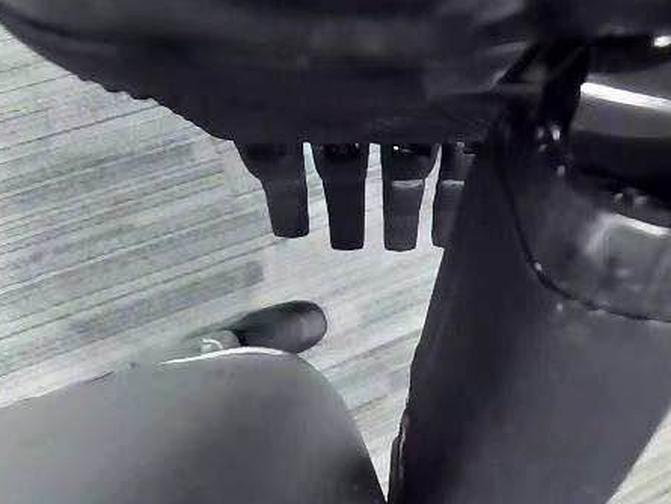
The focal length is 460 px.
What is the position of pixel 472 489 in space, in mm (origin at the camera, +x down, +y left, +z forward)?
(33, -19, 60)

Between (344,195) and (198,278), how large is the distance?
51.7 centimetres

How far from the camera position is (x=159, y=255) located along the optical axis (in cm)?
65.4

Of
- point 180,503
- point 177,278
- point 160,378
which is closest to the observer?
point 180,503

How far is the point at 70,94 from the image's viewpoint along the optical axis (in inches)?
26.05

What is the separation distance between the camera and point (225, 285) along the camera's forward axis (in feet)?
2.150

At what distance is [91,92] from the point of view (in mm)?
662

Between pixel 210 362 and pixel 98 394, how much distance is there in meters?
0.021

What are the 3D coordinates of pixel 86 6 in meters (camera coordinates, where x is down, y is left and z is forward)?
(-0.024, 0.024, 0.052)

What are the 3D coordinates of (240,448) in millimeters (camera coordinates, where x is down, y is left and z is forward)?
(32, 15, 76)

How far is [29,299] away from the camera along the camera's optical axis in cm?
64.9

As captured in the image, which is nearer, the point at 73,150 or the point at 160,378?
the point at 160,378

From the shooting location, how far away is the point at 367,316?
659mm

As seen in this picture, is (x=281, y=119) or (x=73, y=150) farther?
(x=73, y=150)

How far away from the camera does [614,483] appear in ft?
0.180

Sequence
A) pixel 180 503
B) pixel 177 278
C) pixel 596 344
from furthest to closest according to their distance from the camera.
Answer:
pixel 177 278 → pixel 180 503 → pixel 596 344

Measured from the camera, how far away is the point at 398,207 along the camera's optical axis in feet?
0.565

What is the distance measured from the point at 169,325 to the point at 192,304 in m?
0.039

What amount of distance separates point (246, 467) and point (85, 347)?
2.147 ft

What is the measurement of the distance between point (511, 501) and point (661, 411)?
23mm

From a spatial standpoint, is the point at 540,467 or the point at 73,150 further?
the point at 73,150

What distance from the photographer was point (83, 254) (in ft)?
2.141

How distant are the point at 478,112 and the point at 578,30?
0.018 meters
